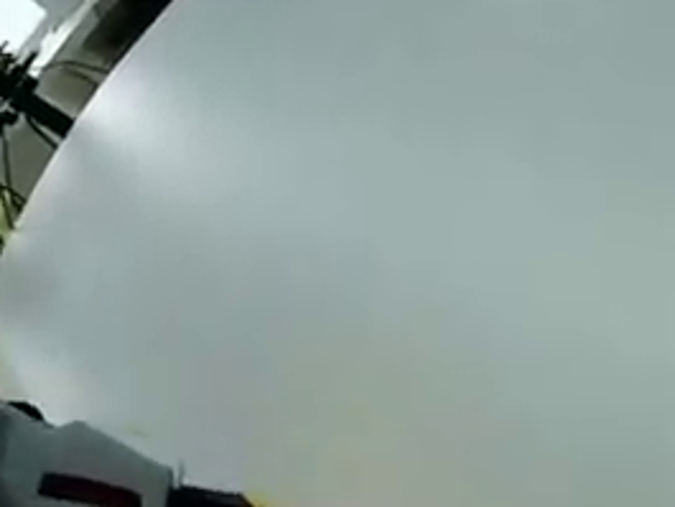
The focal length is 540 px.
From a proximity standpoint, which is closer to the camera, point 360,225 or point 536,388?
point 536,388

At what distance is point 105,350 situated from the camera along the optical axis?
30.2cm

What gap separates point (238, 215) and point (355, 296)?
10.2cm

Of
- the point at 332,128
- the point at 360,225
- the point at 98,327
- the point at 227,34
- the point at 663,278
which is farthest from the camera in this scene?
the point at 227,34

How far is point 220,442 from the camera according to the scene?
208 millimetres

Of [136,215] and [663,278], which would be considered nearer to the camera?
[663,278]

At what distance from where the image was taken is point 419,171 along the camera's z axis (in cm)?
21.6

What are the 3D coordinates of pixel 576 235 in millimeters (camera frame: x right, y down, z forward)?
(75, -8, 162)

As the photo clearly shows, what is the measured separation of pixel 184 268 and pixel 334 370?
12.9cm

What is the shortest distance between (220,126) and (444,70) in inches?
6.23

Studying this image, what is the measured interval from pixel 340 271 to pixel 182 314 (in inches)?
3.84

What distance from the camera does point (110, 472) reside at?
4.40 inches

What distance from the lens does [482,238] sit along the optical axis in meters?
0.182

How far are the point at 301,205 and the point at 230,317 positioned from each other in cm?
5.8

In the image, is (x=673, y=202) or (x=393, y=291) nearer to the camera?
(x=673, y=202)

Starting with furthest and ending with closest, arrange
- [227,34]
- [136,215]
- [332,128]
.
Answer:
1. [227,34]
2. [136,215]
3. [332,128]

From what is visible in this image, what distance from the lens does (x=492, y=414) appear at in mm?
147

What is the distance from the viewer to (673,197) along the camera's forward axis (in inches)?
5.89

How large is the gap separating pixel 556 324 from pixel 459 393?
0.036 metres

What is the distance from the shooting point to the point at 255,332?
224 millimetres

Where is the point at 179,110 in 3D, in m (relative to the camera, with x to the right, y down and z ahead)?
(-0.129, -0.117, 0.407)

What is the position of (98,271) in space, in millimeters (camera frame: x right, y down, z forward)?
(-171, 0, 358)

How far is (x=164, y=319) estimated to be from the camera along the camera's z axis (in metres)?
0.273
